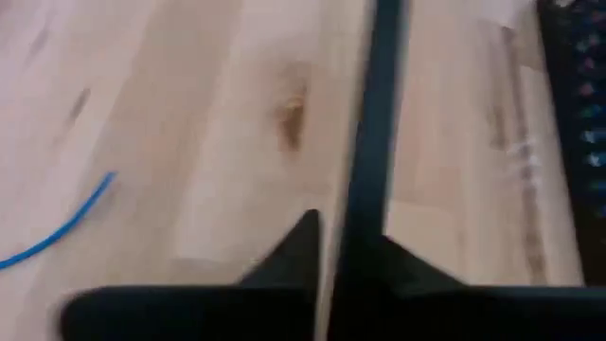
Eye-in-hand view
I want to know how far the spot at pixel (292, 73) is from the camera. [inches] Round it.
6 in
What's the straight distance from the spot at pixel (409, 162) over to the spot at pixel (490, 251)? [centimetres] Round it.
6 cm
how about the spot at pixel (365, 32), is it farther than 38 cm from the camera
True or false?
False
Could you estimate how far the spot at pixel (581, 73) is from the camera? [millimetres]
186 mm
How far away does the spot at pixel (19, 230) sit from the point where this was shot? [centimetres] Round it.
11 cm
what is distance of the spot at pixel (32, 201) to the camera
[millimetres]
117 mm
